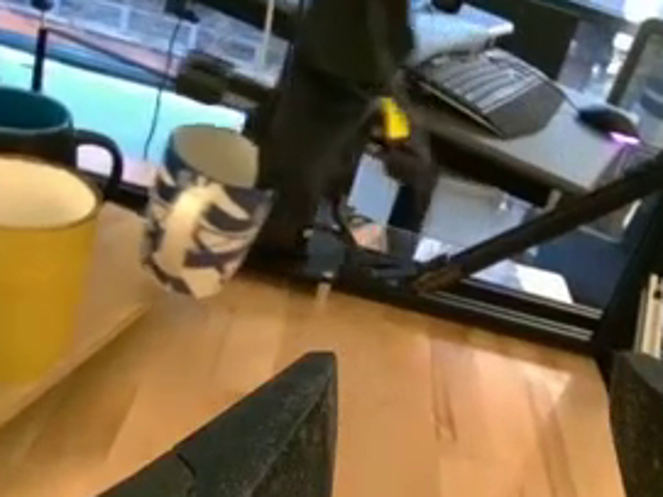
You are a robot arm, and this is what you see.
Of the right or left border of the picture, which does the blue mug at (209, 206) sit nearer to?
Left.
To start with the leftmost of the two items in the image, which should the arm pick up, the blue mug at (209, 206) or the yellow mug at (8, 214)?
The yellow mug.
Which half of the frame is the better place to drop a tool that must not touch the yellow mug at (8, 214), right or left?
Right.
